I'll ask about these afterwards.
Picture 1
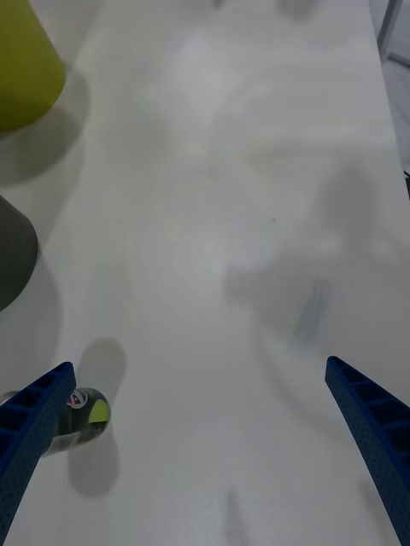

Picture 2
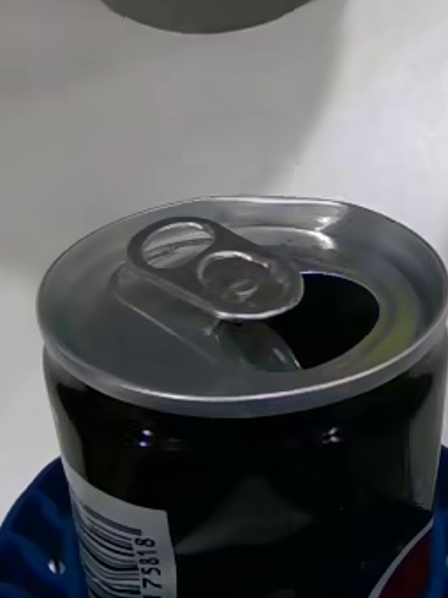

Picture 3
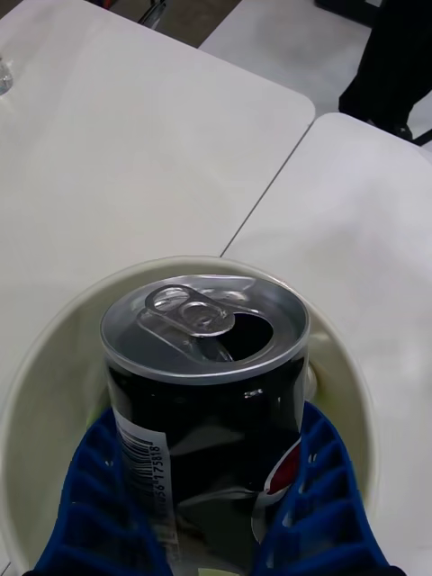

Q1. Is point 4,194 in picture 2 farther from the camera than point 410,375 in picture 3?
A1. no

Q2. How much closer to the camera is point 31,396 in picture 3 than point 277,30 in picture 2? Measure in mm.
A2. 77

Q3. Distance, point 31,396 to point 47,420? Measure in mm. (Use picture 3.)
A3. 26

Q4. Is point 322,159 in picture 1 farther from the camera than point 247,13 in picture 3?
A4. no

